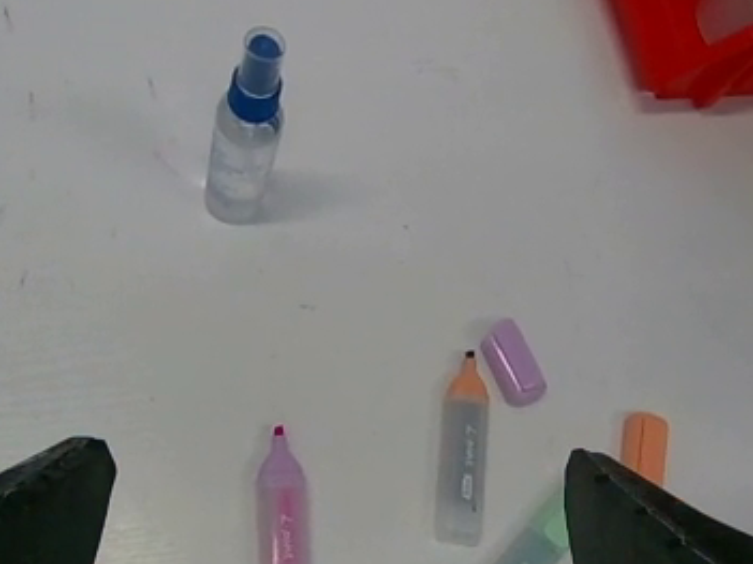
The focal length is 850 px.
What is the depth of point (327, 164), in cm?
47.9
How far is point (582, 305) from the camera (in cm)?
49.0
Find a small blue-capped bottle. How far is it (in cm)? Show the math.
Location: (249, 108)
Edge pixels: (215, 120), (279, 130)
Span in pixels = sqrt((279 - 215)**2 + (130 - 120)**2) = 65 px
True span ~ 2.9 cm
Distance from the camera = focal length * true span / span in pixels = 850 * 2.9 / 65 = 37.9 cm
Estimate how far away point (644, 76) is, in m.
0.535
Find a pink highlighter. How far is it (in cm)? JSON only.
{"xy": [284, 515], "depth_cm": 40.4}
